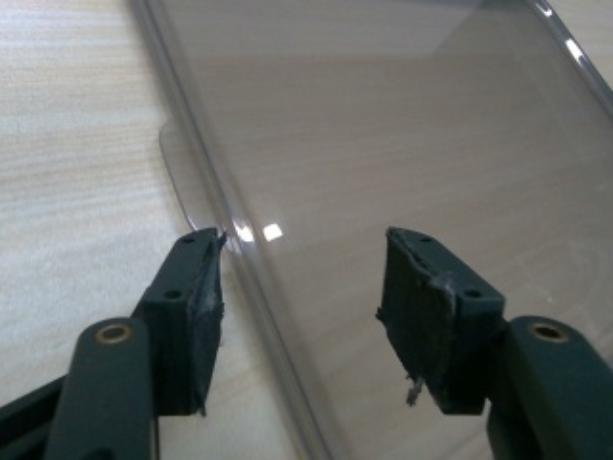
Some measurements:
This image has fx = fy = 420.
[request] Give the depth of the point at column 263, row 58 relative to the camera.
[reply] ~17.2 cm
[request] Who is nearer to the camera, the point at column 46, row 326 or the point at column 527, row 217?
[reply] the point at column 46, row 326
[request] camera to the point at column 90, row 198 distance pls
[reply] ~11.2 cm
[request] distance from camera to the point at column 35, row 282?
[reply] ~9.7 cm
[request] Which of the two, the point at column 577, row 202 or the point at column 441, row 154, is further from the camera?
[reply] the point at column 577, row 202
